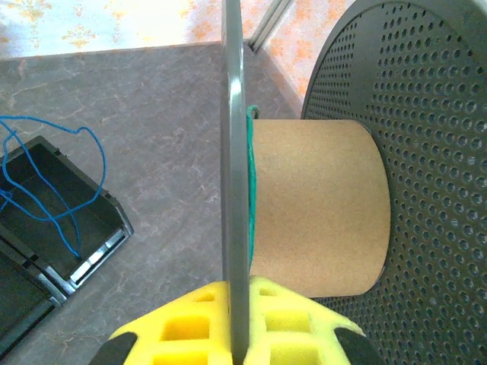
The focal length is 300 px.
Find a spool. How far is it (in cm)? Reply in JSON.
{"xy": [323, 212], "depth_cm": 10.9}
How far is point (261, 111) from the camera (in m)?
0.751
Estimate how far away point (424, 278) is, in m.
0.092
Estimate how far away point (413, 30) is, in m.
0.099
